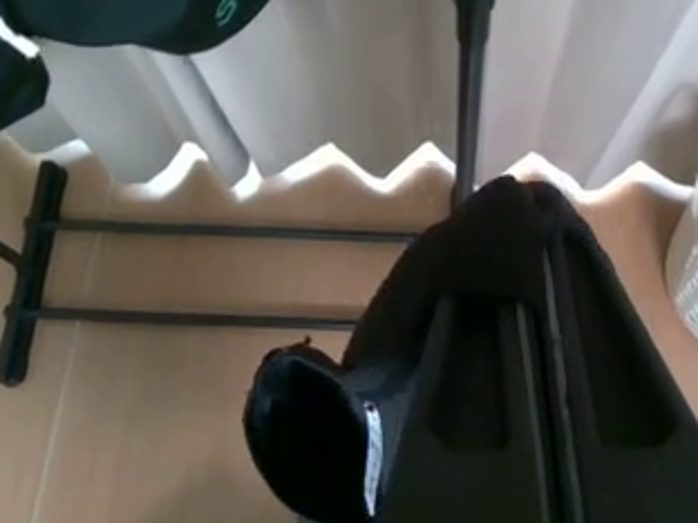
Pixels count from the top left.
Camera-to-spot at (x=200, y=519) range, in feet? A rough figure will do. Return JSON.
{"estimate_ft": 4}
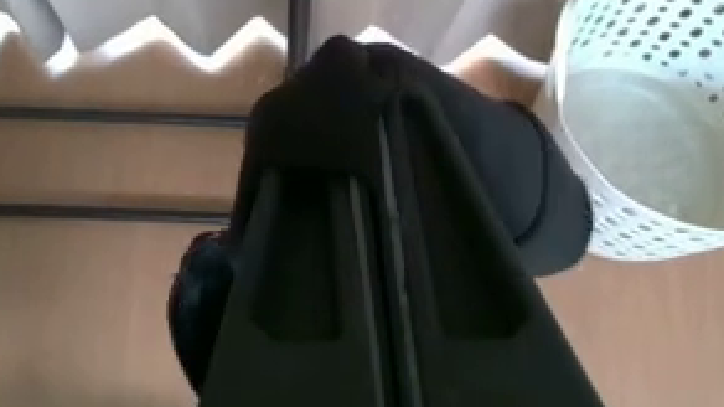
Camera-to-spot at (x=655, y=3) range, in feet? A rough figure will do. Return JSON.
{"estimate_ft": 4}
